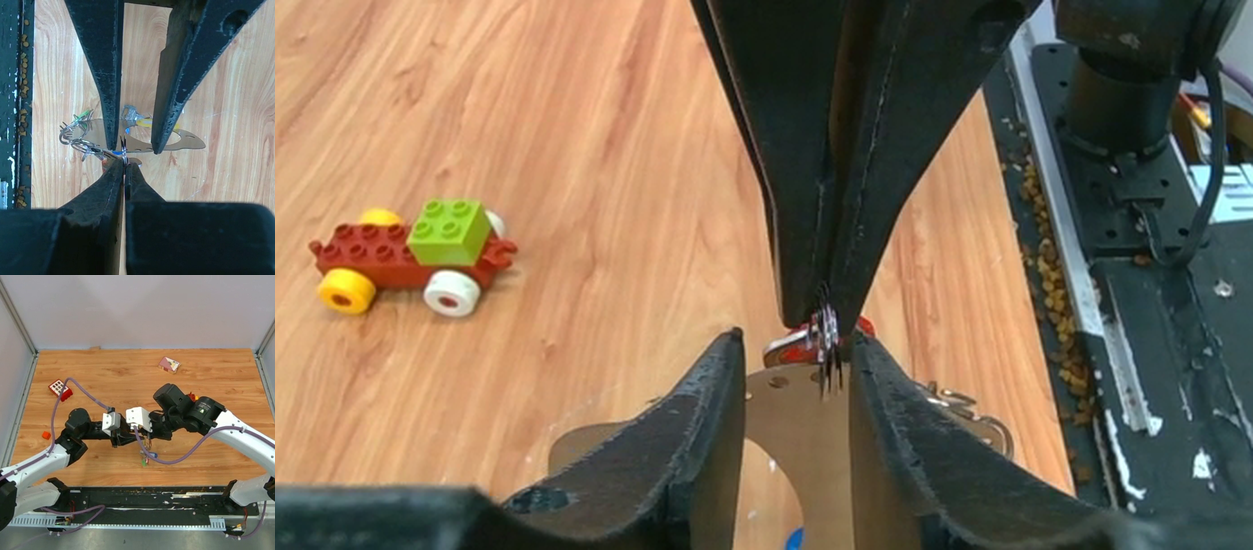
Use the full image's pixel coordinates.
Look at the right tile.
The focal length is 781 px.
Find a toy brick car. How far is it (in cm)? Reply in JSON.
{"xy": [412, 252], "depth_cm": 41.9}
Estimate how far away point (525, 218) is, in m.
0.489
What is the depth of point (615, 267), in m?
0.456
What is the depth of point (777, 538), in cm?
34.4
